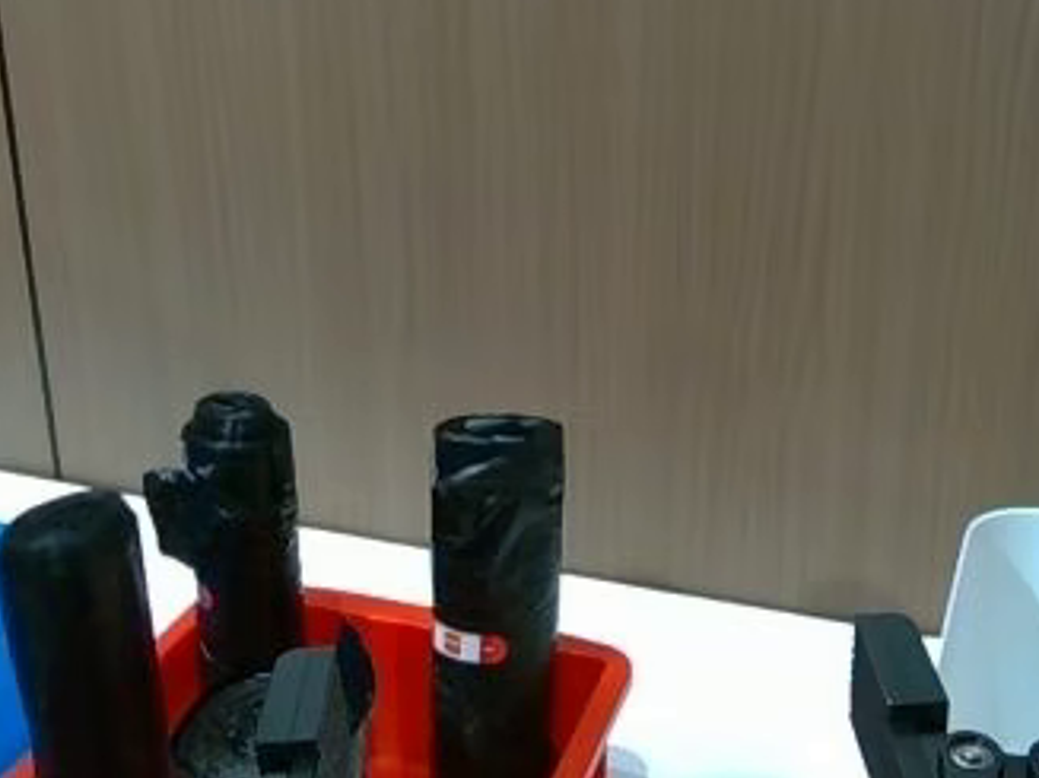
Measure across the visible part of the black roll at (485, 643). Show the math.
Physical span ~ 4.0 cm
Edge pixels: (436, 643), (551, 643)
Span in pixels = 551 - 436 = 115 px
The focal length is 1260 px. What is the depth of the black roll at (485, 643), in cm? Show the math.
Depth = focal length * physical span / span in pixels = 1260 * 4.0 / 115 = 43.8 cm
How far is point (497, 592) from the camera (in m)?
0.43
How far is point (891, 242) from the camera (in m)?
0.56
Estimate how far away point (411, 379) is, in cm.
65.6
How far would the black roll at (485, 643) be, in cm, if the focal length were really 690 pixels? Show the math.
Depth = focal length * physical span / span in pixels = 690 * 4.0 / 115 = 24.0 cm
